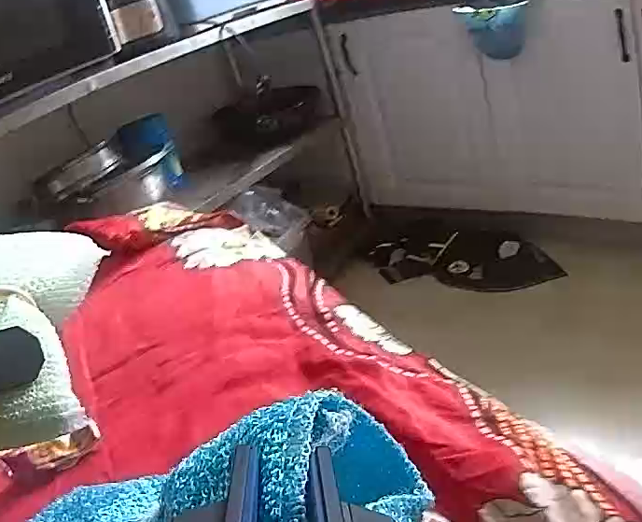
Please report the distance between the lens and the spot at pixel (557, 258).

~1.46 m.

Tell me which of the spot at pixel (185, 156) and the spot at pixel (290, 262) is more distant from the lens.

The spot at pixel (185, 156).

The spot at pixel (376, 406) or the spot at pixel (516, 339): which one is nearer the camera?

The spot at pixel (376, 406).

